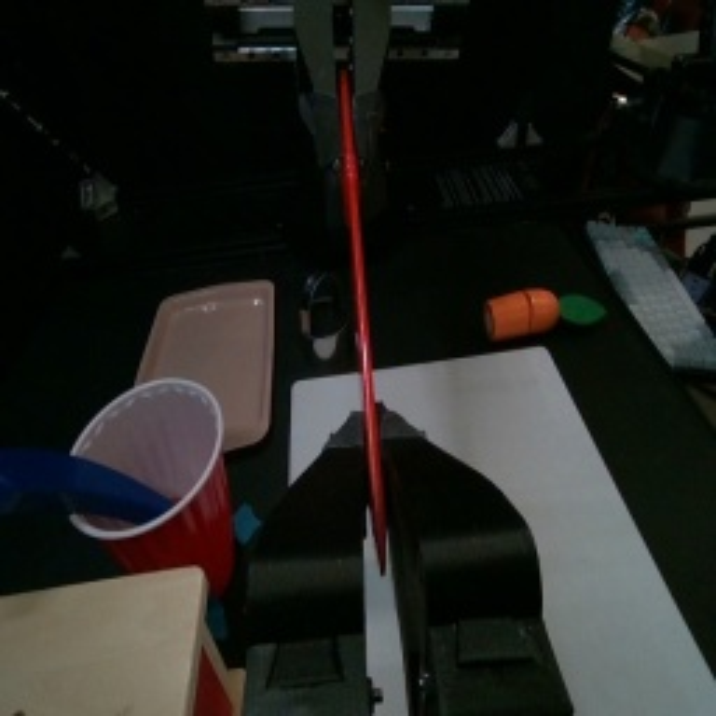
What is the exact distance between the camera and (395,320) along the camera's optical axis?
0.51 meters

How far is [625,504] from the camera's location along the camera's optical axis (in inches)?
13.49

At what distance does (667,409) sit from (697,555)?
11.8cm

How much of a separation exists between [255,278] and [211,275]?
69 mm

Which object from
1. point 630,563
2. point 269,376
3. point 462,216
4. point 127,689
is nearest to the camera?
point 127,689

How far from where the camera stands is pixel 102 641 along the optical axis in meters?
0.18

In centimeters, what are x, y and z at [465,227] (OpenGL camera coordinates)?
(15.6, 14.6, -63.6)

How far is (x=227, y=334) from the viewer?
52.2 cm

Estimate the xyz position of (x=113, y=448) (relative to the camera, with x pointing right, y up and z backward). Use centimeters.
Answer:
(-17.5, -4.7, -30.3)

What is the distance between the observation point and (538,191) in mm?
679

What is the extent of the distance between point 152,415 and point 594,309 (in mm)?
451

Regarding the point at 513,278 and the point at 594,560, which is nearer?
the point at 594,560

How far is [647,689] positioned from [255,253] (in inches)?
22.44

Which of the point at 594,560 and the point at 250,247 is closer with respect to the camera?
the point at 594,560

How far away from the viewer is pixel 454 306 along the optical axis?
0.52 meters

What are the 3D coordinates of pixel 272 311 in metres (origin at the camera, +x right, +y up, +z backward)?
(-0.108, 0.044, -0.532)

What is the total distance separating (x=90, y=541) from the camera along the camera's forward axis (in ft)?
1.19

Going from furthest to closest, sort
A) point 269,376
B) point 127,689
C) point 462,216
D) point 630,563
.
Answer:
point 462,216 → point 269,376 → point 630,563 → point 127,689

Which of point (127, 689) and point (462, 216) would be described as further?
point (462, 216)

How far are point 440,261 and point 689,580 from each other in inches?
14.82

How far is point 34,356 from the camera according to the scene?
53.2 cm

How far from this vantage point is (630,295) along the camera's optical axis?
52.4cm

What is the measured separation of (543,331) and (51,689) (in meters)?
0.46
